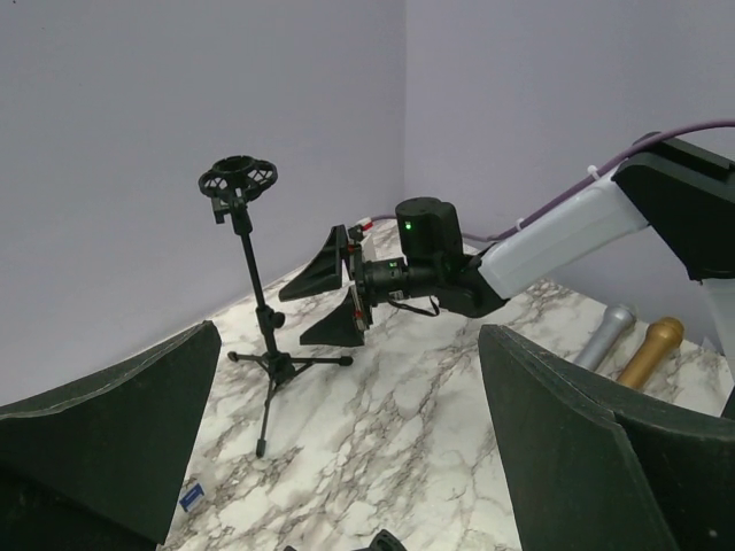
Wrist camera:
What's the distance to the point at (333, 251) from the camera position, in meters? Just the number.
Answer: 0.569
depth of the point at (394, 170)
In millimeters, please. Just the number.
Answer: 1033
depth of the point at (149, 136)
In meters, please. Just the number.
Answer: 0.624
